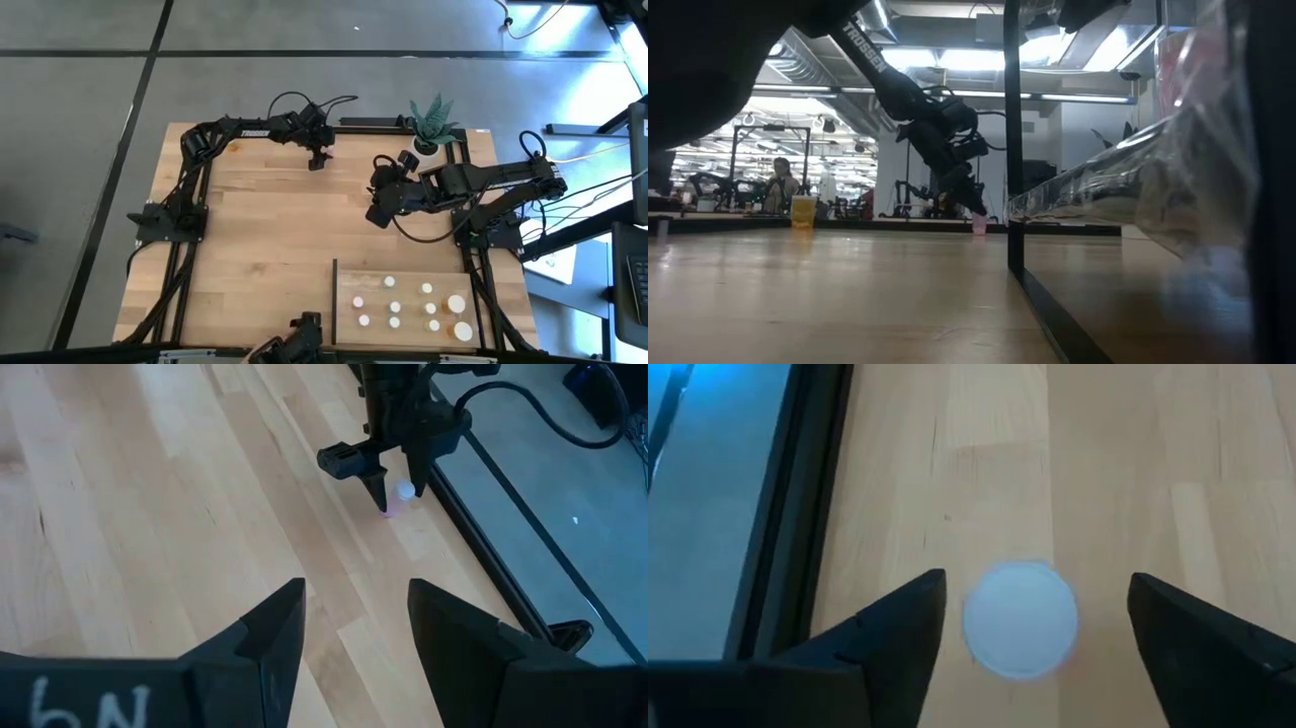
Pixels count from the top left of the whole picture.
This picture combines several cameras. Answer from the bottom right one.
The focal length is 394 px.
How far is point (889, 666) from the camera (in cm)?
6.8
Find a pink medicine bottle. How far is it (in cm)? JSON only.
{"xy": [1019, 620], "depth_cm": 8.4}
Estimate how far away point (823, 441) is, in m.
0.179
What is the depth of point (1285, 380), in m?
0.161
